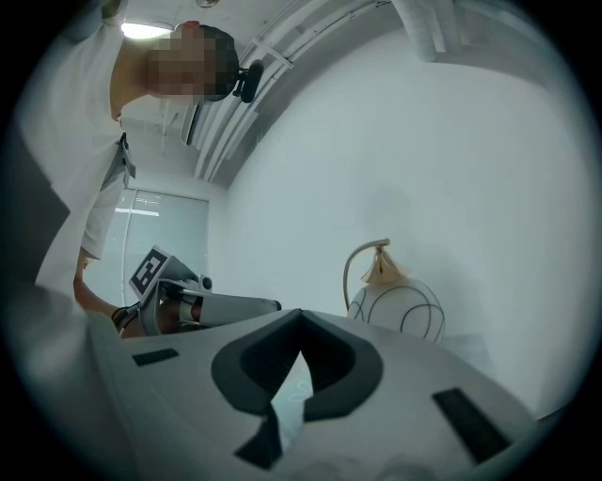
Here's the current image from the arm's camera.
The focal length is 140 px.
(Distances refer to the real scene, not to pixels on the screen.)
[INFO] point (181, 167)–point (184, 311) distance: 287.9 cm
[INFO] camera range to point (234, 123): 132.0 cm
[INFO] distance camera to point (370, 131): 58.8 cm
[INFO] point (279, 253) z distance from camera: 102.0 cm
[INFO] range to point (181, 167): 183.9 cm
